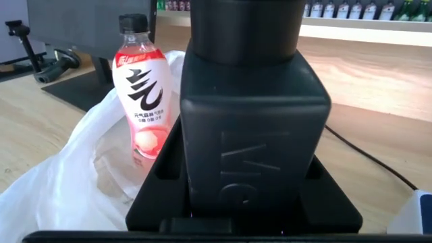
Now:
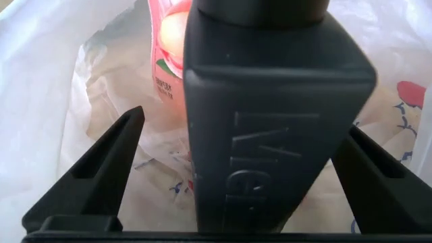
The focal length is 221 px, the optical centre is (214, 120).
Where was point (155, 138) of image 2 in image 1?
[133, 188]
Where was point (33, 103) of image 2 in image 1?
[75, 175]
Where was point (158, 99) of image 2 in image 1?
[135, 166]
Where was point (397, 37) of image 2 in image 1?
hidden
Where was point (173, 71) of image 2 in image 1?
[142, 154]
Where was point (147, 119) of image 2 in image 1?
[129, 179]
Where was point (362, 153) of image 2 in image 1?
on the gripper
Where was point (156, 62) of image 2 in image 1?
[133, 149]
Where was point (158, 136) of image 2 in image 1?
[135, 187]
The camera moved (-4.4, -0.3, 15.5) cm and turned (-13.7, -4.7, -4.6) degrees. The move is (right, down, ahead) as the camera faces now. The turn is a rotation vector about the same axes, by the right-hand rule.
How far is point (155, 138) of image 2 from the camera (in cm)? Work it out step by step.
Same point in image 1: (133, 188)
Lens distortion: small
Corrected for the turn = (133, 188) rotated by (13.7, 4.7, 4.6) degrees = (153, 127)
Disparity in y = 127 − 138 = -11 px
Pixels from centre = 127 − 120 = 7 px
Depth = (focal length × move down − pixels from centre × move ahead) / disparity = (221 × (-0.3) − 7 × 15.5) / (-11) = (-66.3 − 108.5) / (-11) = -174.8 / (-11) = 15.9 cm
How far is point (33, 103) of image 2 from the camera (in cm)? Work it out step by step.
Same point in image 1: (75, 175)
Lens distortion: small
Corrected for the turn = (75, 175) rotated by (13.7, 4.7, 4.6) degrees = (100, 110)
Disparity in x = 100 − 33 = 67 px
Pixels from centre = 100 − 214 = -114 px
Depth = (focal length × move right − pixels from centre × move ahead) / disparity = (221 × (-4.4) − (-114) × 15.5) / 67 = (-972.4 − (-1767)) / 67 = 794.6 / 67 = 11.9 cm
